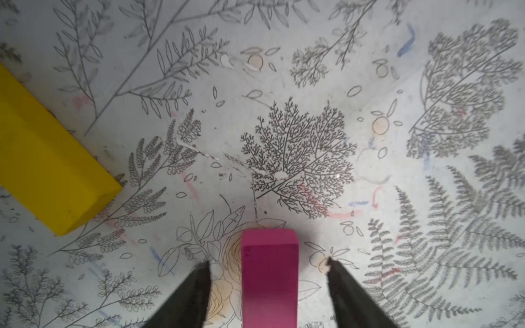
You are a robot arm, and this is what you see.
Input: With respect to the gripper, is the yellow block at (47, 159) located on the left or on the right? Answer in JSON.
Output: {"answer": "left"}
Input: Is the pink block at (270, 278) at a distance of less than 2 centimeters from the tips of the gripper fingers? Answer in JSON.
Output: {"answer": true}
